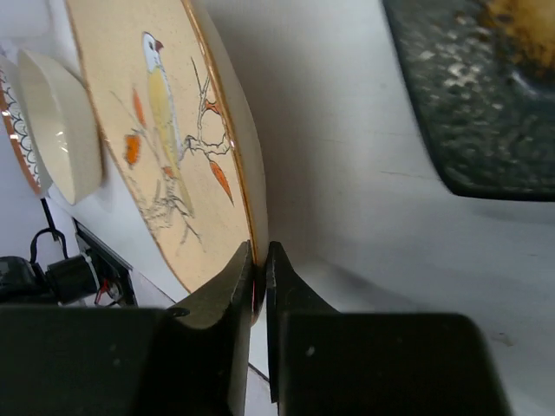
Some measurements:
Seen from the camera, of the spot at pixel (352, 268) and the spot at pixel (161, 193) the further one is the spot at pixel (161, 193).
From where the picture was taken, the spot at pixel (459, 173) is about eight centimetres away.
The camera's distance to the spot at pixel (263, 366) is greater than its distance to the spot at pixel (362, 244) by nine centimetres.
